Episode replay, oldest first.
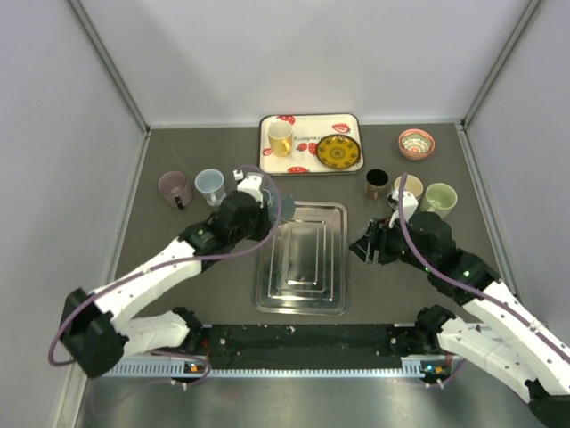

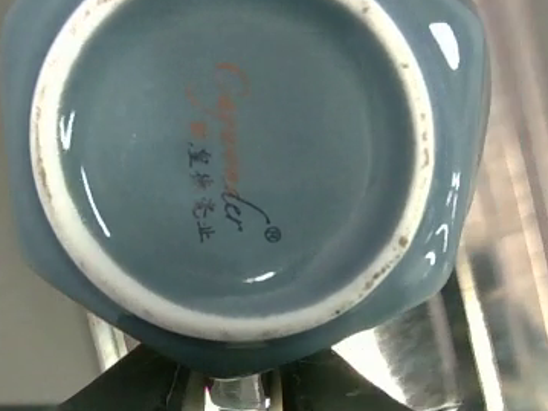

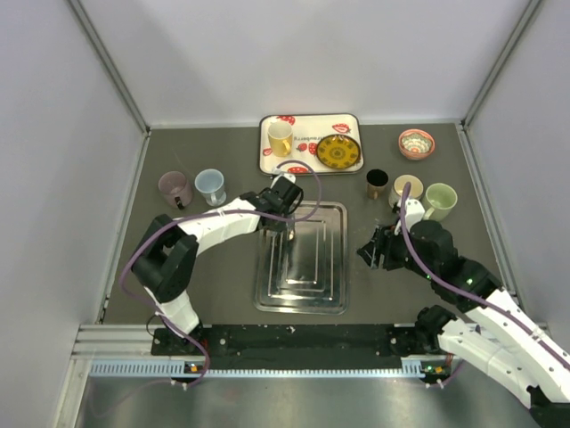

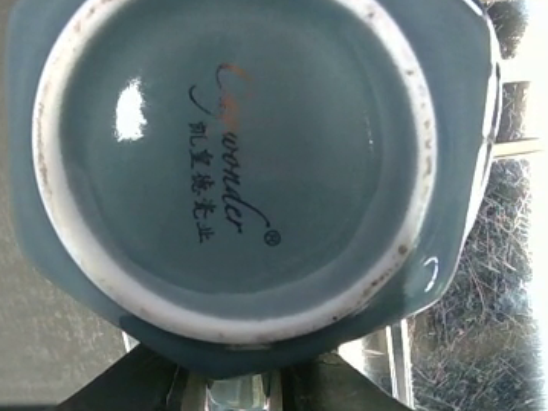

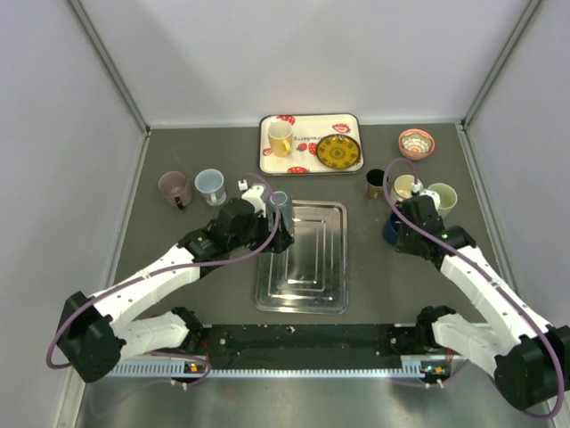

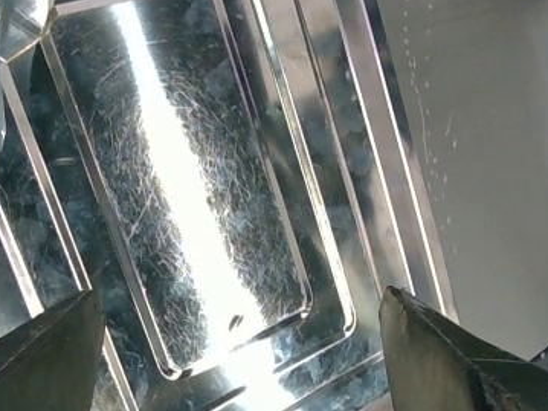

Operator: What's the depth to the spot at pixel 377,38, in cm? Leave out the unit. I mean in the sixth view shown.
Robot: 33.7
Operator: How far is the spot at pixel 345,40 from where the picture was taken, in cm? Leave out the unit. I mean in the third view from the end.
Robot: 6.7
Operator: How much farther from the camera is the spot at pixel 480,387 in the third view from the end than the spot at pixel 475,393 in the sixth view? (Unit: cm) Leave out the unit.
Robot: 10.9
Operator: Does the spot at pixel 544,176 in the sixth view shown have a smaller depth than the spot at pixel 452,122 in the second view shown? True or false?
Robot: false
